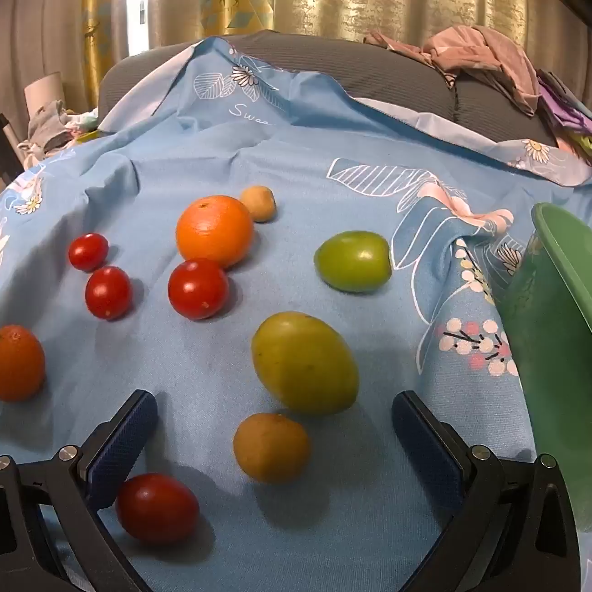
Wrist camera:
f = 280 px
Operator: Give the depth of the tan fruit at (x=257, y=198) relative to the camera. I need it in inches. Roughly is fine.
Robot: About 7 in.
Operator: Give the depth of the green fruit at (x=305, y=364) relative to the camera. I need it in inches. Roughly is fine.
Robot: About 4 in.
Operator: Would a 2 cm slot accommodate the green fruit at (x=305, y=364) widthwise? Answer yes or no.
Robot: No.
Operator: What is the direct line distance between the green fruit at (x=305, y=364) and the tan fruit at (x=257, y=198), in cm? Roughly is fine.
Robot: About 14 cm.
